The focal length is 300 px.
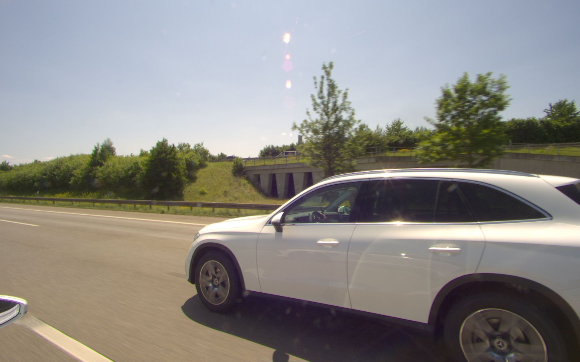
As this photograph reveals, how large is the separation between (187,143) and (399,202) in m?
51.7

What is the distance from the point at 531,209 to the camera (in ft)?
7.19

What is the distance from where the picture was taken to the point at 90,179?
143ft

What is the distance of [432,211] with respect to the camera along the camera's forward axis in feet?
8.98

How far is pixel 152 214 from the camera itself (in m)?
18.0

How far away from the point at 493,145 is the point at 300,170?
25893mm

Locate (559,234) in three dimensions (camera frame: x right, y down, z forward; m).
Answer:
(1.84, 0.31, 2.04)

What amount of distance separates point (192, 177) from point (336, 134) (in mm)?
27920

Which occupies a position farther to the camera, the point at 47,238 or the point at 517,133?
the point at 517,133

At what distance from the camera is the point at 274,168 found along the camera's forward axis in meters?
43.2

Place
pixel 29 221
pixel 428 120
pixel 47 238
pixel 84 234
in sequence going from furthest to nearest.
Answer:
pixel 428 120, pixel 29 221, pixel 84 234, pixel 47 238

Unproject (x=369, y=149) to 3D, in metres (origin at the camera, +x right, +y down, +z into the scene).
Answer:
(9.61, -4.32, 35.90)

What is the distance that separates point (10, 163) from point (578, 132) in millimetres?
113014

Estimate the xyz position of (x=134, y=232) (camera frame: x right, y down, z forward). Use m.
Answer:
(-5.69, 1.60, 10.83)

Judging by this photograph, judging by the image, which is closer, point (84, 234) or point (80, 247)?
point (80, 247)

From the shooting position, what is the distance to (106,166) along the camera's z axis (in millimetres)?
41743

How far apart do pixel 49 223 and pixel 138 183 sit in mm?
23147

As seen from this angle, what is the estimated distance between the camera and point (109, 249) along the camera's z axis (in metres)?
7.67

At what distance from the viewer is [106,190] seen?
43.0 metres

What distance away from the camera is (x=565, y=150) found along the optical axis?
32.2m

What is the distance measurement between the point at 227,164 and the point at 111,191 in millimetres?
17445

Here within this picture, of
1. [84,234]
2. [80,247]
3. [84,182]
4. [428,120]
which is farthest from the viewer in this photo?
[84,182]

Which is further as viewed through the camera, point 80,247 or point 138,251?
point 80,247
